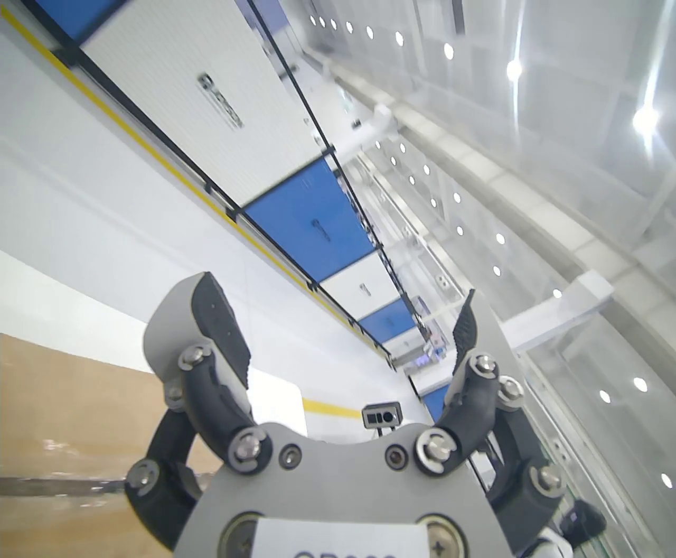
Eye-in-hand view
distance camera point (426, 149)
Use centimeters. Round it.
590
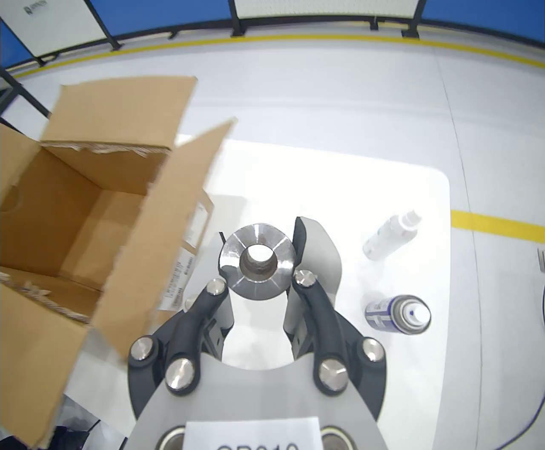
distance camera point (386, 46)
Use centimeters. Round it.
149
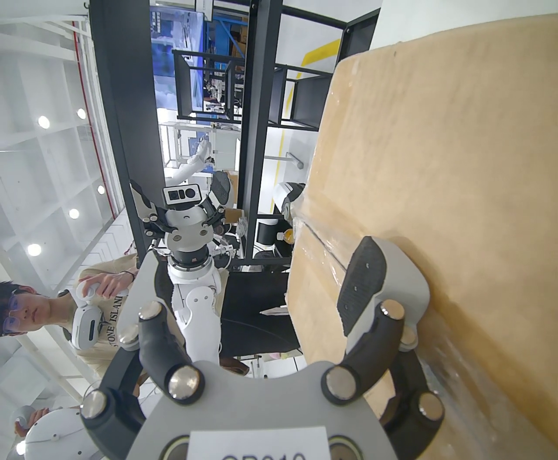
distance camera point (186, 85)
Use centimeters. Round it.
128
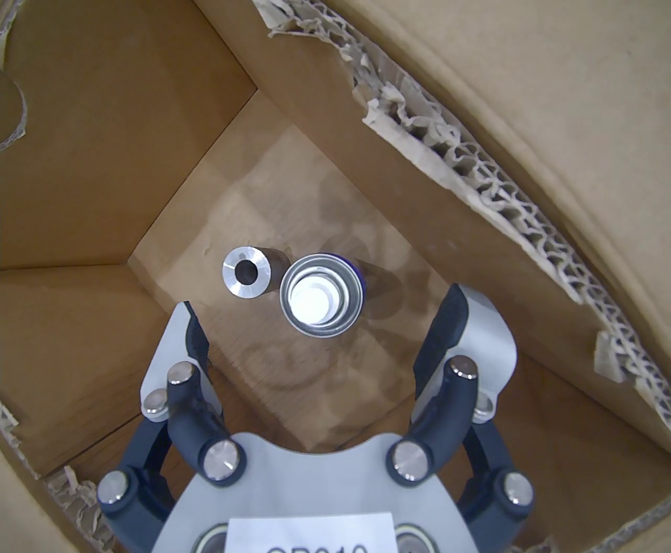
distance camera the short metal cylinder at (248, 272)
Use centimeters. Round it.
19
